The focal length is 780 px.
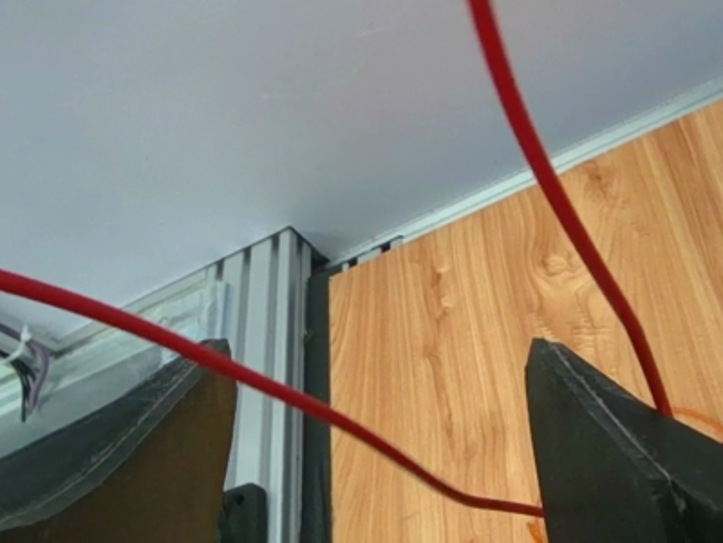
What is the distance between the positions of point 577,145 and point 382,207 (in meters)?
0.156

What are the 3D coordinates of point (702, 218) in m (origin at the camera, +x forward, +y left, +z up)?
(0.421, -0.187, 0.029)

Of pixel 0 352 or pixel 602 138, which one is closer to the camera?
pixel 602 138

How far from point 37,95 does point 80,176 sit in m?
0.078

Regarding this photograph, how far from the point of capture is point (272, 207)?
0.613 m

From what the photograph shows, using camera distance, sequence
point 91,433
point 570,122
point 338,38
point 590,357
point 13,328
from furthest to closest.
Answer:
point 13,328, point 570,122, point 338,38, point 590,357, point 91,433

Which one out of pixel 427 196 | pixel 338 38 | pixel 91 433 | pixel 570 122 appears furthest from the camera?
pixel 427 196

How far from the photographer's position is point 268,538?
48.2cm

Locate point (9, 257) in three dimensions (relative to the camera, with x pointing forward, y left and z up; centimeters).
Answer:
(65.3, 29.2, 1.1)

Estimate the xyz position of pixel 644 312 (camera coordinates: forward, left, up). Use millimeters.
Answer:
(414, -152, -22)

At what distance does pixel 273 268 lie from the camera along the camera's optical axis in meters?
0.618

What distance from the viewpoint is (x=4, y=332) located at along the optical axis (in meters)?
0.714

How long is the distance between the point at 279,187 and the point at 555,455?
49.4 centimetres

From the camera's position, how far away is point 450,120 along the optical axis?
54.1 centimetres

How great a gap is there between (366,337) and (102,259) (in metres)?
0.263

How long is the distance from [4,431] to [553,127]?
556mm

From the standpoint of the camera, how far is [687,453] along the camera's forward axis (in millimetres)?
87

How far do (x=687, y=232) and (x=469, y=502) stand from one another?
0.618 feet

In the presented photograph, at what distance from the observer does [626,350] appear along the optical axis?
1.341ft

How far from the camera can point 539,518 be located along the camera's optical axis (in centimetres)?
39.1

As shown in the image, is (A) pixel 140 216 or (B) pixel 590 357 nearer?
(B) pixel 590 357

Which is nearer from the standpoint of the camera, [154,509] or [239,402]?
[154,509]

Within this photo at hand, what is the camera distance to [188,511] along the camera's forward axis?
0.115 metres
